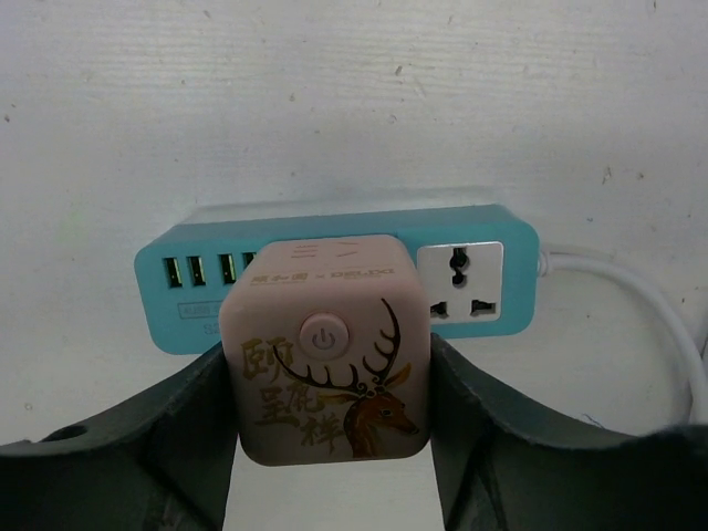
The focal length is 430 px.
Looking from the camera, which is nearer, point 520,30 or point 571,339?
point 520,30

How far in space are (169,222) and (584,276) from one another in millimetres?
192

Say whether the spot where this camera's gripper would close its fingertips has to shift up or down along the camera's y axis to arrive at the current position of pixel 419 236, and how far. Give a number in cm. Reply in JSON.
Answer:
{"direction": "up", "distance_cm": 3.7}

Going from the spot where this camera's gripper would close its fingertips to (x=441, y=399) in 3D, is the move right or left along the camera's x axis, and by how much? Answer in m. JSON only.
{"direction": "right", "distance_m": 0.030}

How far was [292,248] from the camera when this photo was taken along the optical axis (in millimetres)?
144

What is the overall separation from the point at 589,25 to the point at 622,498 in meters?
0.182

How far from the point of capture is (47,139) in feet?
0.588

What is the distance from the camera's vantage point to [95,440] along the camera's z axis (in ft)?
0.223

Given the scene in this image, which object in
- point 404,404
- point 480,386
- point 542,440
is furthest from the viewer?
point 404,404

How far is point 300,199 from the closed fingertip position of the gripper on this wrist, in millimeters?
70

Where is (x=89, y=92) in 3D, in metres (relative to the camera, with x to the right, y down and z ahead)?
(-0.111, -0.072, 0.173)

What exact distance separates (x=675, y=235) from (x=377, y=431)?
170mm

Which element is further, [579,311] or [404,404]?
[579,311]

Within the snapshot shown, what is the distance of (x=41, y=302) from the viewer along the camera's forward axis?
0.203m

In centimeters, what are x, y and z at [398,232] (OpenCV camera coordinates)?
(1.4, -1.4, 16.6)

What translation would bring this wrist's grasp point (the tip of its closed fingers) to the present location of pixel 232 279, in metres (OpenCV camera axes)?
(-0.042, -0.020, 0.021)

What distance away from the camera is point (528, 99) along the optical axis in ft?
0.576

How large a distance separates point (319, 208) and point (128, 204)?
84mm

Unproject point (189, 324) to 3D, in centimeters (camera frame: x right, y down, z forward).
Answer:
(-6.9, 2.2, 17.3)

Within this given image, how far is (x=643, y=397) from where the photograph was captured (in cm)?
22.3

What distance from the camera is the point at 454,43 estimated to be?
169mm

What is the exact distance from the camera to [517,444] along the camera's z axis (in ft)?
0.212

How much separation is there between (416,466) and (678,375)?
0.144 meters

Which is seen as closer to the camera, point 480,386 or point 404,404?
point 480,386

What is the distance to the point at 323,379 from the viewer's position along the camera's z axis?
11.5cm

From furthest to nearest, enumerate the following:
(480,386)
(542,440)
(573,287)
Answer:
(573,287), (480,386), (542,440)

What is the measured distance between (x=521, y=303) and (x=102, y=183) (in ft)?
0.605
